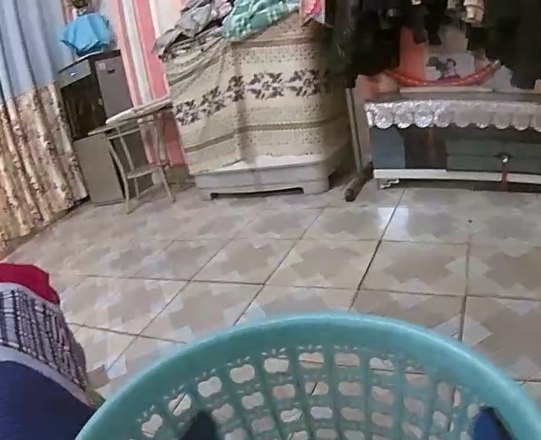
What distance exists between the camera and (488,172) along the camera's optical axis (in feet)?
5.233

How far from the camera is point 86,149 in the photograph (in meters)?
2.660

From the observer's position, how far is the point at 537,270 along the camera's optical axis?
1.038 m

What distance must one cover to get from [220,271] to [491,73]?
1514 mm

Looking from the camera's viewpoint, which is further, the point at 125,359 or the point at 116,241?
the point at 116,241

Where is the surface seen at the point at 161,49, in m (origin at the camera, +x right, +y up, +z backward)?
(-0.554, 0.851, -1.892)

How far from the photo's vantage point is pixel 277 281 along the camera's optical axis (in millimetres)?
1287

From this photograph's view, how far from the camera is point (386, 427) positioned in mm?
249

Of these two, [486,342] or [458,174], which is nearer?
[486,342]

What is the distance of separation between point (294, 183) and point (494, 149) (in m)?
0.909

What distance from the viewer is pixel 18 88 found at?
2371 millimetres

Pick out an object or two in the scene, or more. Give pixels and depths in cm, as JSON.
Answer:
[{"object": "basket", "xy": [274, 343], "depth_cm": 25.3}]

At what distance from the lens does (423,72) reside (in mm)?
1881

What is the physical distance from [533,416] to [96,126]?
9.410ft

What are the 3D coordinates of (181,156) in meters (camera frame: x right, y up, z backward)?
(-0.556, 0.403, -2.554)

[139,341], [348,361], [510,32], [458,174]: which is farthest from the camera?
[458,174]

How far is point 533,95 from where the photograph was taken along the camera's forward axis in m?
1.565

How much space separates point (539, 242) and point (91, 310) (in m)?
1.586
